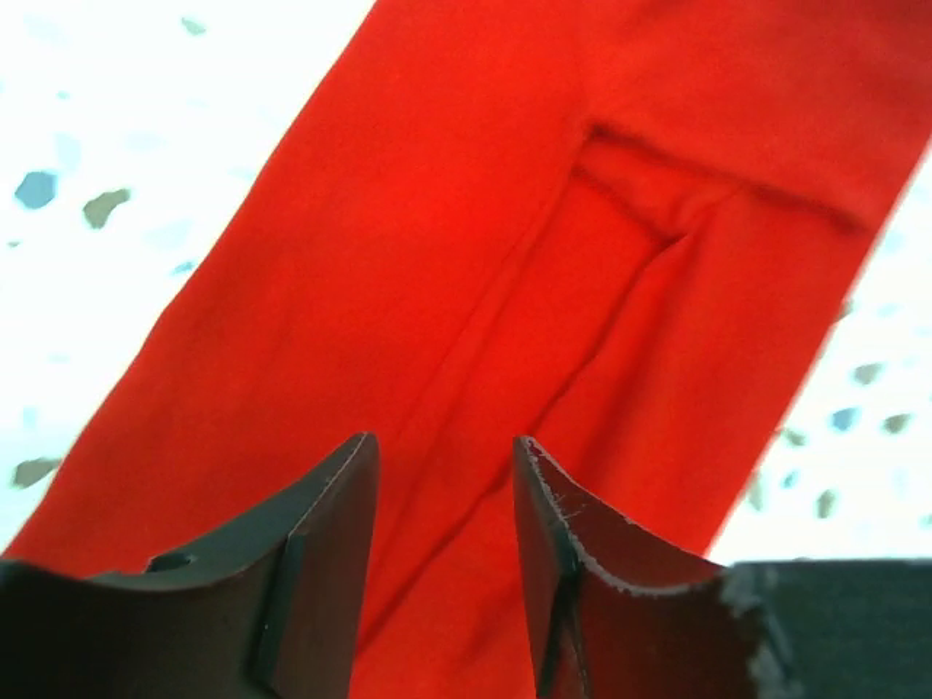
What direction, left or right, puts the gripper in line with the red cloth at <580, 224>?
Going by the photo, right.
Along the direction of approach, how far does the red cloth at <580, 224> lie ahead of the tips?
Still 11.7 centimeters.
